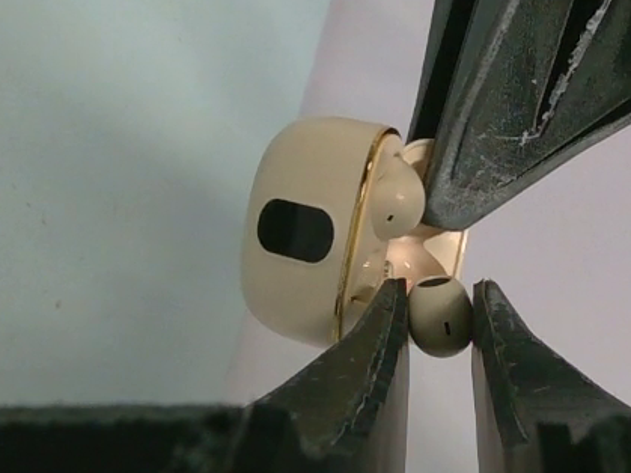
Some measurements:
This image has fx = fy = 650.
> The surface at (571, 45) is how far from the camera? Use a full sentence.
Looking through the camera, the surface at (571, 45) is about 0.144m away.
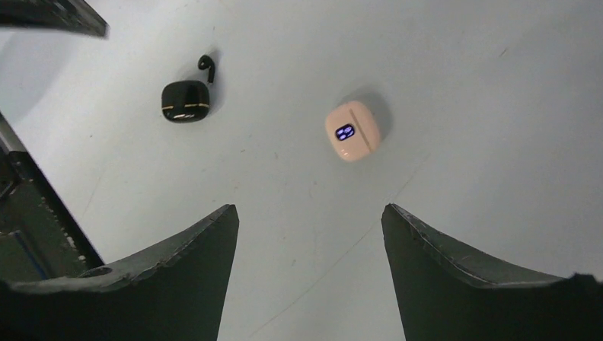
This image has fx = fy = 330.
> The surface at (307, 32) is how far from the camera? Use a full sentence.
Looking through the camera, the surface at (307, 32) is about 0.340m away.
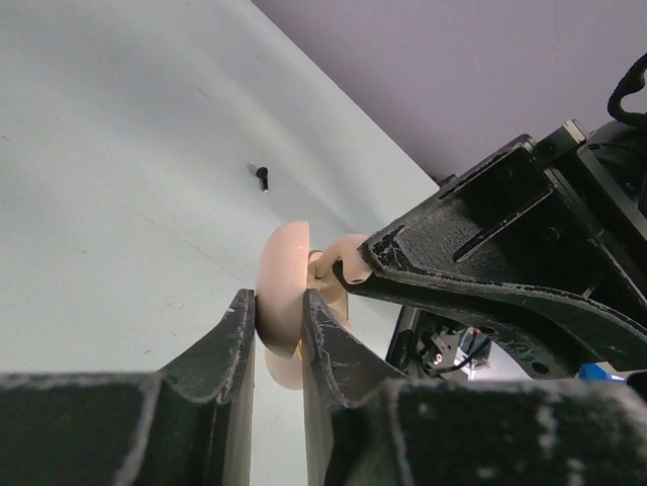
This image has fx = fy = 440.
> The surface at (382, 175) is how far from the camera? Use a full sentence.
Looking through the camera, the surface at (382, 175) is about 0.719m away.
